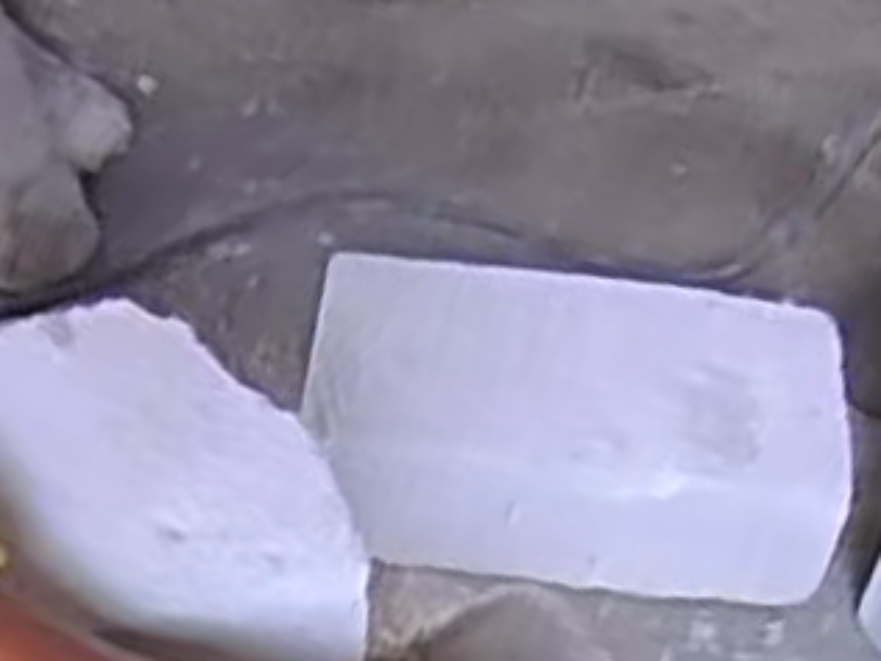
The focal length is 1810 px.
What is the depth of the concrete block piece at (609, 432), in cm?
69.7
